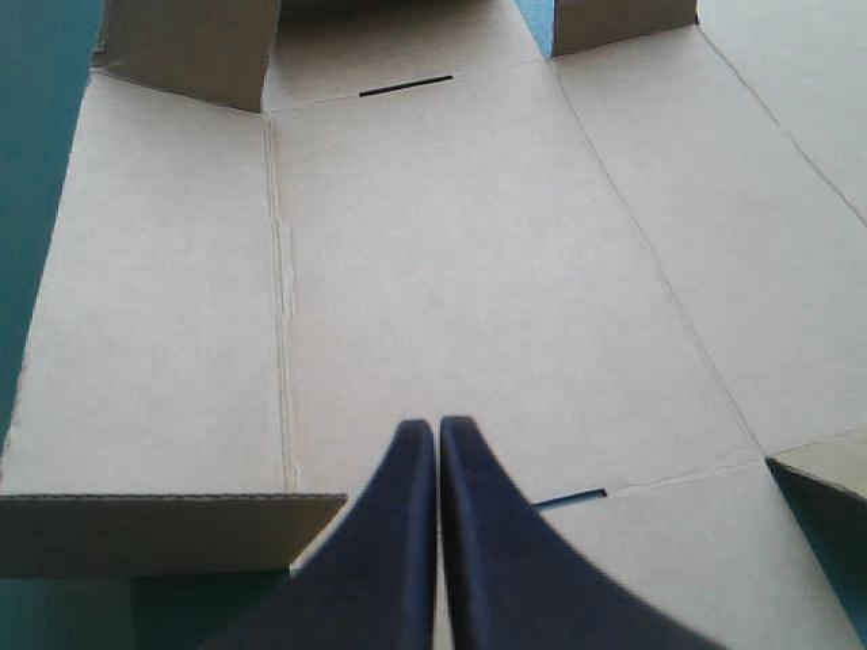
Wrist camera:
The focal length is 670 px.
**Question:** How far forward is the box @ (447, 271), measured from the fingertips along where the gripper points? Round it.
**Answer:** About 20 cm.

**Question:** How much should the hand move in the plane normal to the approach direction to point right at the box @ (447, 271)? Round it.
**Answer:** Right 1 cm, then down 3 cm.

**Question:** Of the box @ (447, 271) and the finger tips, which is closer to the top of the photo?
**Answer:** The box @ (447, 271).

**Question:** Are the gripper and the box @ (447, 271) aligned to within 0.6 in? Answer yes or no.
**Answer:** No.

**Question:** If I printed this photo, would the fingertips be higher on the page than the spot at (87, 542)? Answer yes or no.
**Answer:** Yes.

